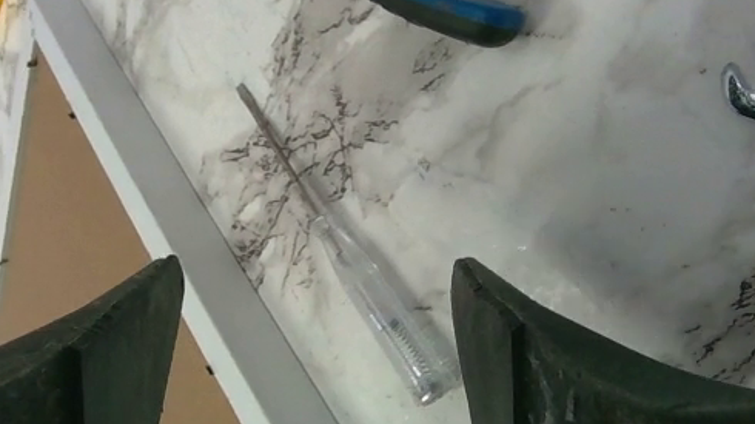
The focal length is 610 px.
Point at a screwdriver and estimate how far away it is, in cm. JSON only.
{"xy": [416, 347], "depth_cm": 19.1}
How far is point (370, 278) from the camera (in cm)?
20.1
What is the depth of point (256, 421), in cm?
22.0
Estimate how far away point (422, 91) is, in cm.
17.3
